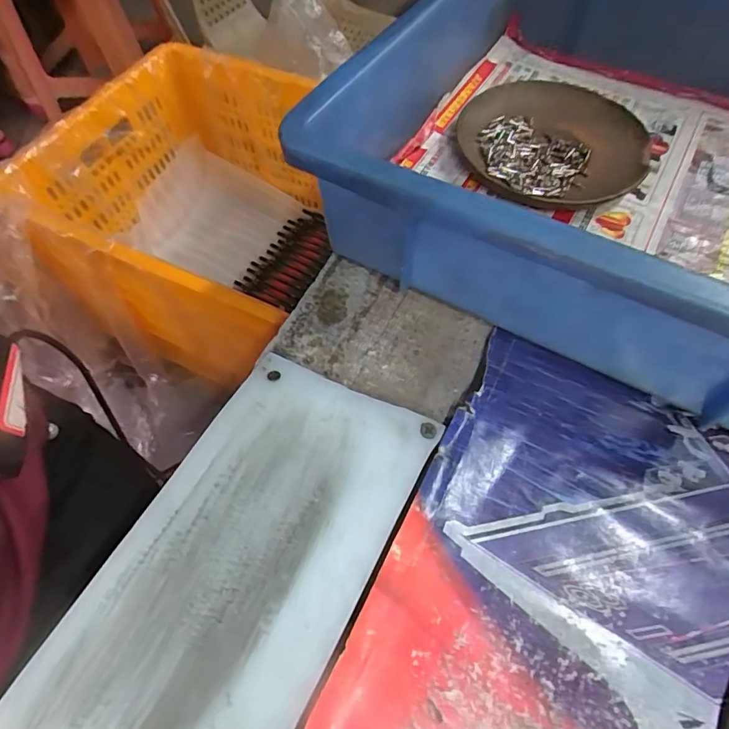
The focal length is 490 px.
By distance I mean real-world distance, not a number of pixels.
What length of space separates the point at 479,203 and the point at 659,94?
26.7 centimetres

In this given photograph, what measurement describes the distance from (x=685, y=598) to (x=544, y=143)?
0.890ft

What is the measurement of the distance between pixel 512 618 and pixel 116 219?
0.724 metres

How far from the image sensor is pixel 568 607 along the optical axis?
0.189 metres

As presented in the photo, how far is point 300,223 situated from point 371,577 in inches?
26.85

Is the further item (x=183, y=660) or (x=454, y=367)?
(x=454, y=367)

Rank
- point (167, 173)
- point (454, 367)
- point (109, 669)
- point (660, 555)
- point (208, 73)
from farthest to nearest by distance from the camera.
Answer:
1. point (167, 173)
2. point (208, 73)
3. point (454, 367)
4. point (660, 555)
5. point (109, 669)

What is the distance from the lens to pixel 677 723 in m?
0.171

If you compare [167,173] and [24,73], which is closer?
[167,173]

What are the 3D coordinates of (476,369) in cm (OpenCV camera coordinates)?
(5.6, 0.2, 24.4)

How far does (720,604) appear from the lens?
192 mm

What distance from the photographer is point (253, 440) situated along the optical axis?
216 millimetres

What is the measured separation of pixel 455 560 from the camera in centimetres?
19.7

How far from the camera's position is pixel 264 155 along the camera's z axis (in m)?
0.747

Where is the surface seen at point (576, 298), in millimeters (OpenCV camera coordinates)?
(86, -27, 198)

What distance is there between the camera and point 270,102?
2.166 ft

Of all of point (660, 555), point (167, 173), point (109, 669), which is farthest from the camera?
point (167, 173)

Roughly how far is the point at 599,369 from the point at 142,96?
0.703m

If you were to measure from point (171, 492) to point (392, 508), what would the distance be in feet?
0.305

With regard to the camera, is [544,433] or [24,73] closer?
[544,433]

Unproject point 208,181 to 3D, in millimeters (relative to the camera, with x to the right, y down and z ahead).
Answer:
(-251, -295, 783)

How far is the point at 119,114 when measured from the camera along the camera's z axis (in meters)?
0.631

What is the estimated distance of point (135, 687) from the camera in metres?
0.171
